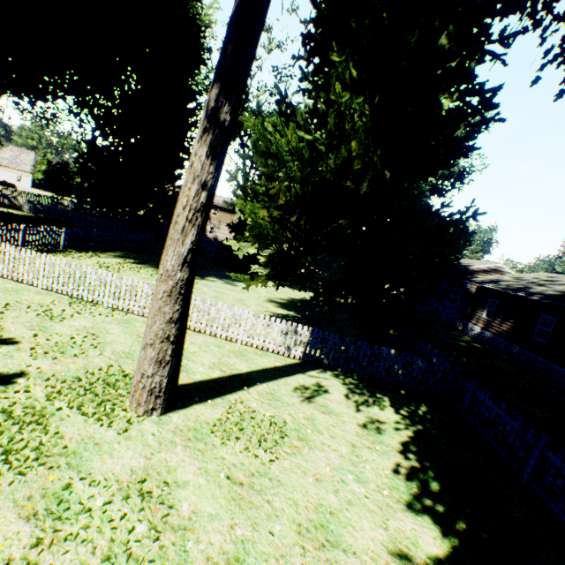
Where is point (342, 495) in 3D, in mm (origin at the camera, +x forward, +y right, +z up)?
(4938, 1042, -3726)

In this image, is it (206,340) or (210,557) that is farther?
(206,340)

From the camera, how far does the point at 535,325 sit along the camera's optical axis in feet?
58.0

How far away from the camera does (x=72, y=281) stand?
10.1 meters

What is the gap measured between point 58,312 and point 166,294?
6032 mm

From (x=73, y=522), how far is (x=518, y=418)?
29.9 feet

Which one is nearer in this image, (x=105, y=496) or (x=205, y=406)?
(x=105, y=496)

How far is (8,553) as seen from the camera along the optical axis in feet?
10.1

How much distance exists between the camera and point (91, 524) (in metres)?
3.54

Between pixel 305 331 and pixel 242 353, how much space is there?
226cm

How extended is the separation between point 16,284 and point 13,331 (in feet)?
13.5

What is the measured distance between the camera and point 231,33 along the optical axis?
4.70 meters

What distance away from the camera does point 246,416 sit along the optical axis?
20.9ft

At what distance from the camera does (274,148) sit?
10.7m

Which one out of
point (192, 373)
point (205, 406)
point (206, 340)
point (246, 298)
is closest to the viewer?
point (205, 406)

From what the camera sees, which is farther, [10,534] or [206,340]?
[206,340]

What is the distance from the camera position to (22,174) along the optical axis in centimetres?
5675

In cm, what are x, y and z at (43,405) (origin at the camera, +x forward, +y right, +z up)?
(511, -432, -223)

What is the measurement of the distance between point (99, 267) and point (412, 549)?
16504 millimetres

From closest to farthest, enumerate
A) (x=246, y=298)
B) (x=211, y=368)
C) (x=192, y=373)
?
(x=192, y=373)
(x=211, y=368)
(x=246, y=298)

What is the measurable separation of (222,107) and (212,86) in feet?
1.44

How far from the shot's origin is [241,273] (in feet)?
83.2

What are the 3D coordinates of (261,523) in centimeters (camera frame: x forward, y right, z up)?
(409, -30, -350)
